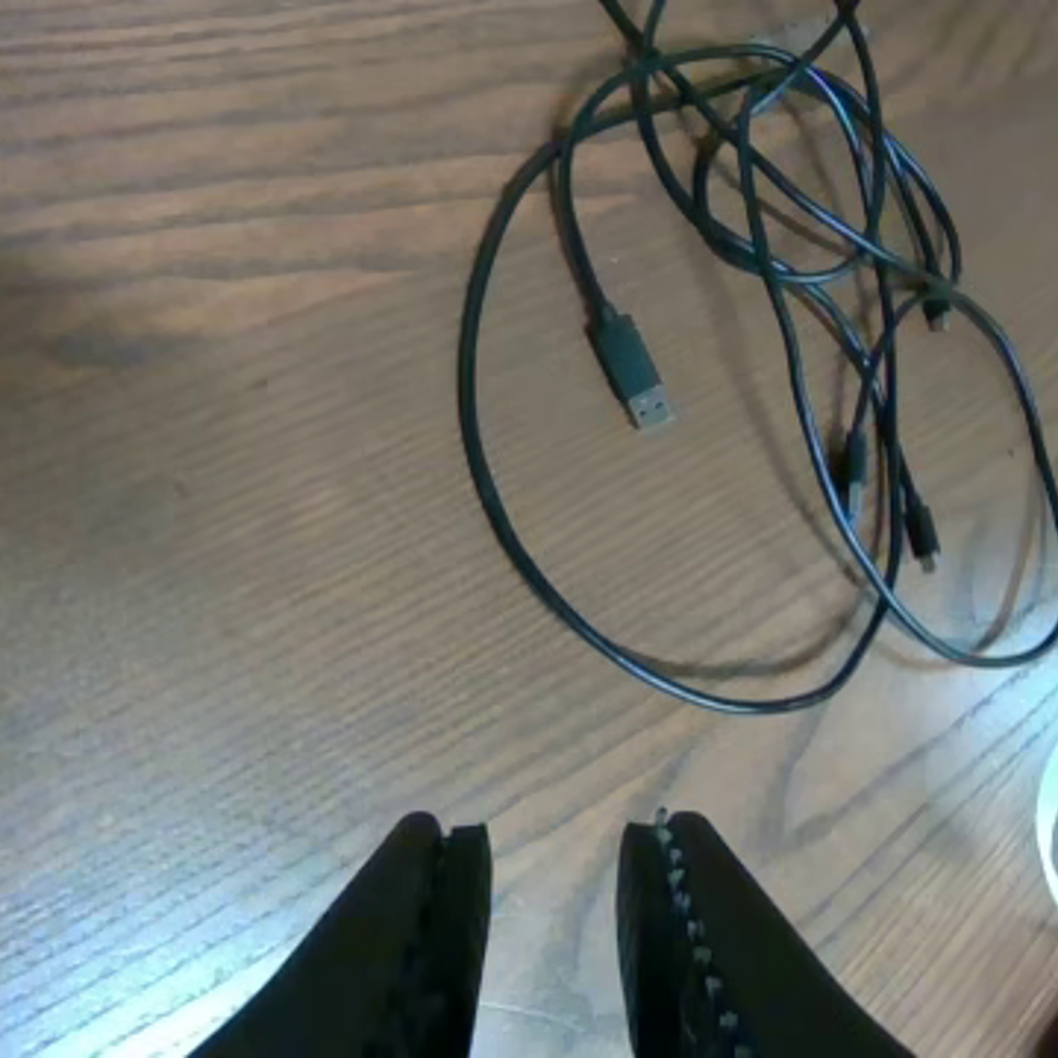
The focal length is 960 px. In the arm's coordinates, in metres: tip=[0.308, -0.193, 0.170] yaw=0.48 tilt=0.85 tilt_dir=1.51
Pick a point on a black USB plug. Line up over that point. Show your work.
Black USB plug: pixel (618, 342)
Spot straight below the gripper: (201, 806)
Gap right in the picture ≈ 0.122 m
Gap up in the picture ≈ 0.154 m
Picture right, in the arm's axes = (cos(yaw), sin(yaw)) = (cos(0.48), sin(0.48)) = (0.887, 0.462)
Picture up, in the arm's axes = (-sin(yaw), cos(yaw)) = (-0.462, 0.887)
Move = gap right * picture right + gap up * picture up = 0.122 * (0.887, 0.462) + 0.154 * (-0.462, 0.887) = (0.037, 0.193) m
Goal = tip + move = (0.308, -0.193) + (0.037, 0.193) = (0.345, 0.000) m
Length of the move = sqrt(0.037^2 + 0.193^2) = 0.197 m
Lined up before the move (within 0.02 m)? 0.197 >= 0.02, so no
